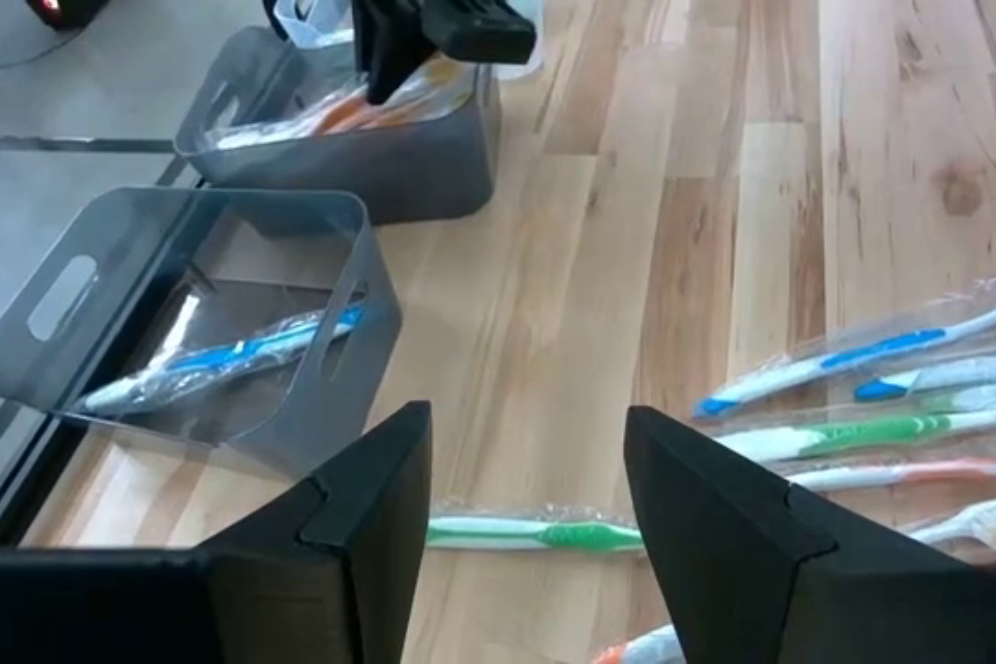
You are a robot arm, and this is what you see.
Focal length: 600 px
closer to fingertips, the blue toothbrush at 910,342 vs the green toothbrush at 497,533	the green toothbrush
